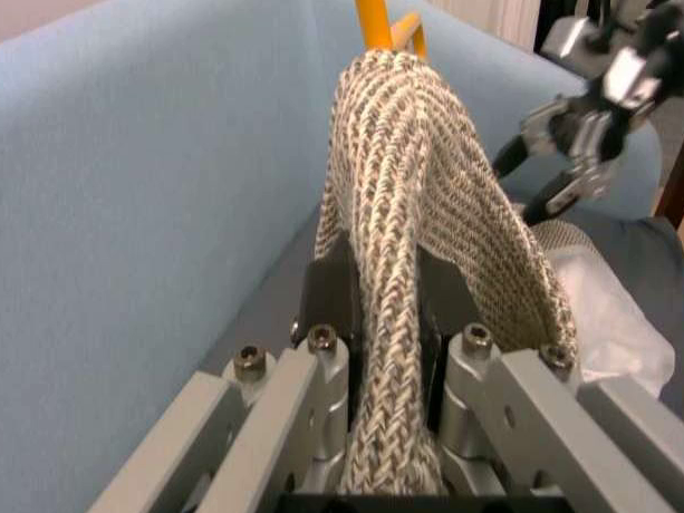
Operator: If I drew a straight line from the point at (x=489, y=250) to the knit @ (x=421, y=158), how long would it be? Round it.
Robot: Approx. 5 cm
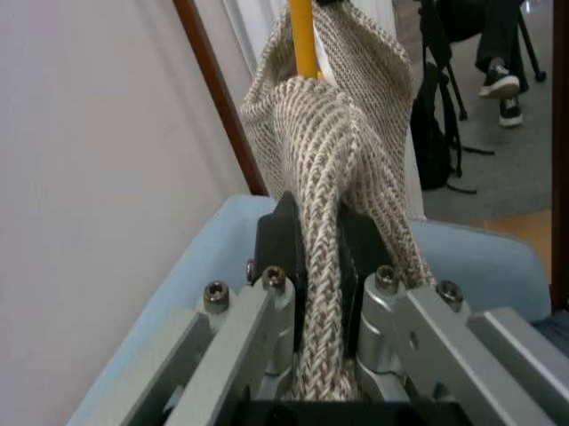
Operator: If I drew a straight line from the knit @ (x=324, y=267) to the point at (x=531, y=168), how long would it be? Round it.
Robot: Approx. 179 cm
